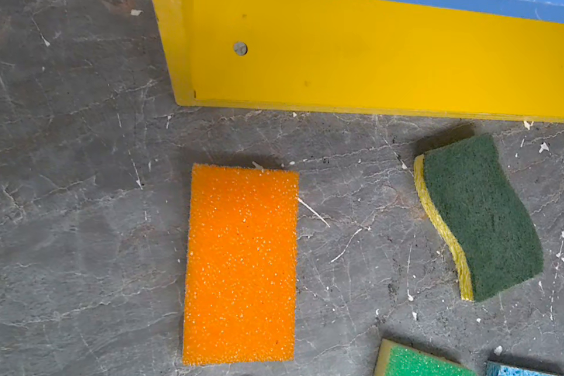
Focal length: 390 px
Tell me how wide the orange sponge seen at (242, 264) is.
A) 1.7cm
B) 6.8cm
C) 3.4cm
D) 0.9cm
B
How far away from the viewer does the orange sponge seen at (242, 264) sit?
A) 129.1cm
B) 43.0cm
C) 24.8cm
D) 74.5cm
C
